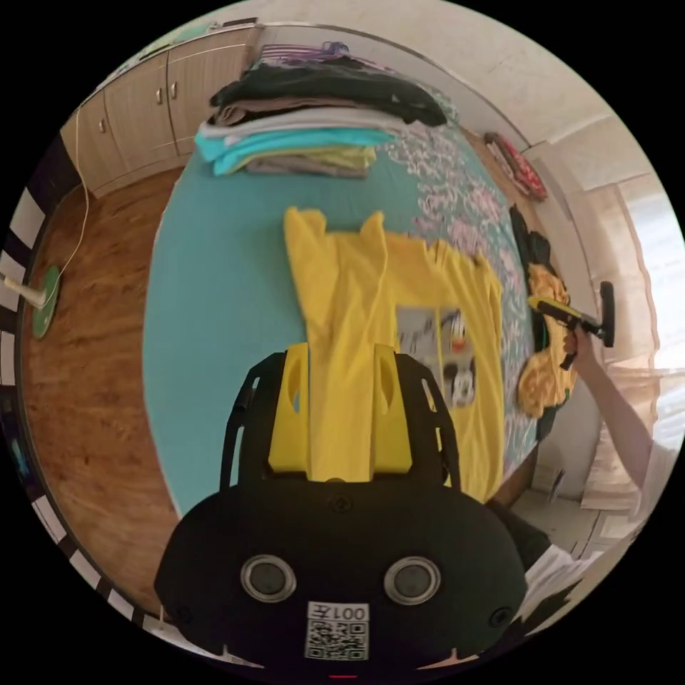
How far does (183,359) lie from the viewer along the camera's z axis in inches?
8.90

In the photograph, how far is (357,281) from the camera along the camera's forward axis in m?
0.32

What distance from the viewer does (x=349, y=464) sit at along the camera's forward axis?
285 mm

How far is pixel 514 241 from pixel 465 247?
471mm

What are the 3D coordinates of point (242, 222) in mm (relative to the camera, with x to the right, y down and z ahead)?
(-178, -214, 275)

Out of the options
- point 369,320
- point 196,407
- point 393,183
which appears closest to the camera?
point 196,407

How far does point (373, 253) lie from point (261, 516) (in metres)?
0.36

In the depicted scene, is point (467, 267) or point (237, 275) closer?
point (237, 275)

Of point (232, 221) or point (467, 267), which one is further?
point (467, 267)

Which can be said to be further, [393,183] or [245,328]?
[393,183]

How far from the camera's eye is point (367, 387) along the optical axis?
30.9 centimetres

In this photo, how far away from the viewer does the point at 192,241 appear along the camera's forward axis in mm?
243

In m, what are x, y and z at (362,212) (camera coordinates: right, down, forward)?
(0.031, -0.281, 0.357)

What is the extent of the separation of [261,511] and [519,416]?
2.368 ft

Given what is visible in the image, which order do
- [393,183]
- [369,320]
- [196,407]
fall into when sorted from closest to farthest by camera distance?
[196,407] < [369,320] < [393,183]

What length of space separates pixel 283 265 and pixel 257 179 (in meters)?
0.22

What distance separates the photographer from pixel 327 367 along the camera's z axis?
0.953 feet

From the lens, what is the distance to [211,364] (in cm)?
24.0

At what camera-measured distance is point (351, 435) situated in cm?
29.3

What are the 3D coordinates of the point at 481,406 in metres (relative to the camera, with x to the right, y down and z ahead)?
(0.318, 0.135, 0.401)

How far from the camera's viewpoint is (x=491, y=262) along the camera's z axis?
0.49 meters

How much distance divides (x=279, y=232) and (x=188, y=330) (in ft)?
0.70

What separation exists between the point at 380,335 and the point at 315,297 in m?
0.12
